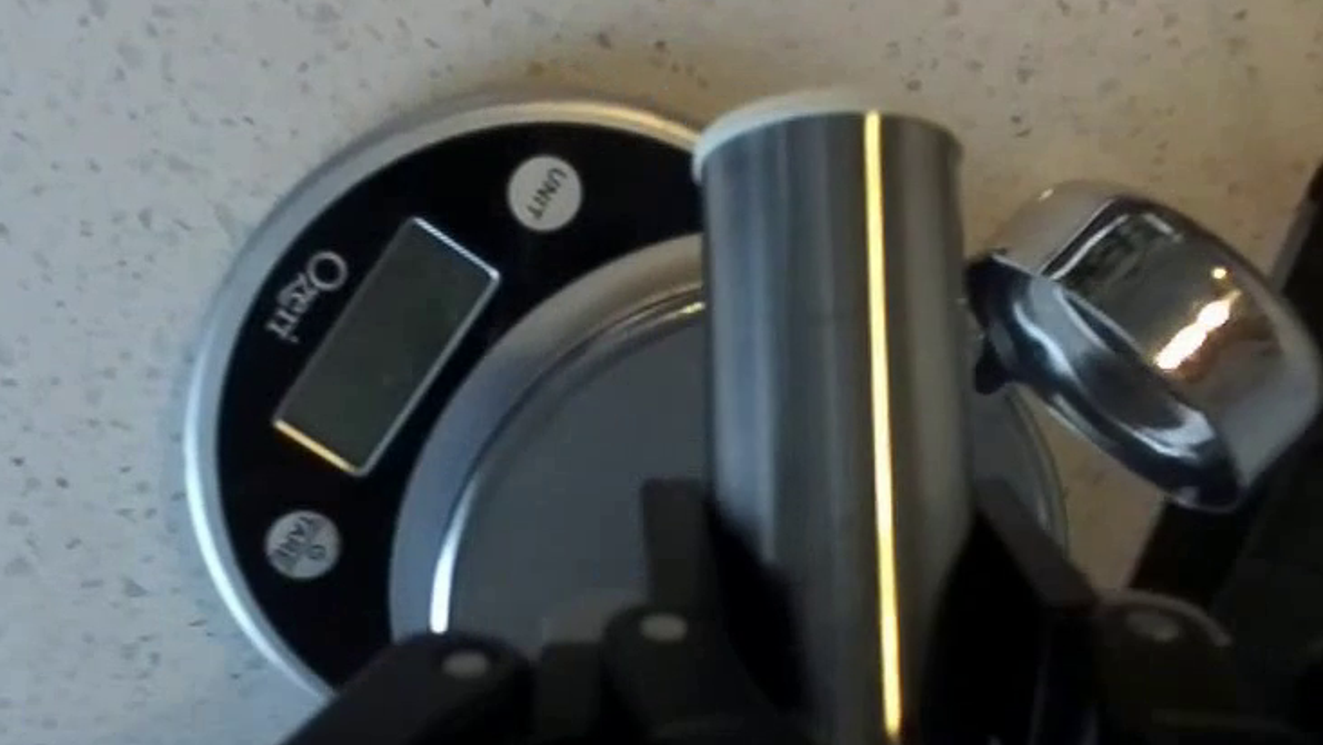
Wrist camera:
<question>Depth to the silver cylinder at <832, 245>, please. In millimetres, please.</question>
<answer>158 millimetres</answer>
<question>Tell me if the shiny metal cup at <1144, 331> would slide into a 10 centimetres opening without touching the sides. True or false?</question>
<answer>True</answer>
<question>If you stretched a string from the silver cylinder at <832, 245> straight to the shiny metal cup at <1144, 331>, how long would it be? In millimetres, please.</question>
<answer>86 millimetres</answer>
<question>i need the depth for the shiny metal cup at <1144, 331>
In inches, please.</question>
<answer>8.5 inches</answer>
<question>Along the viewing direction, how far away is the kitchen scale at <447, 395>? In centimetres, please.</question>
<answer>28.2 centimetres</answer>
